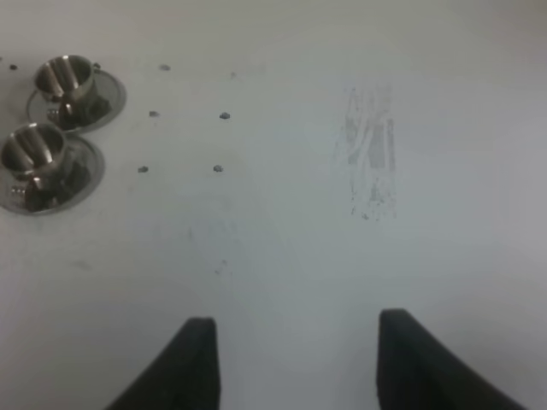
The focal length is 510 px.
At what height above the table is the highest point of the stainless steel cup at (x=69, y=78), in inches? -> 1.5 inches.
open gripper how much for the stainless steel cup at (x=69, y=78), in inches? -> 2.2 inches.
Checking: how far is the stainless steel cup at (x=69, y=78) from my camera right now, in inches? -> 20.2 inches.
